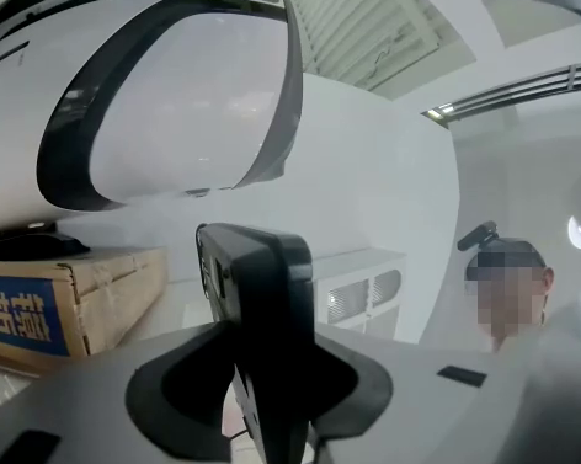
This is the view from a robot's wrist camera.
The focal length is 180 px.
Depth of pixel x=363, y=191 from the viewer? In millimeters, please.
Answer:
1199 mm
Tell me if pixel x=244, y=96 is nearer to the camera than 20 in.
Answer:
yes
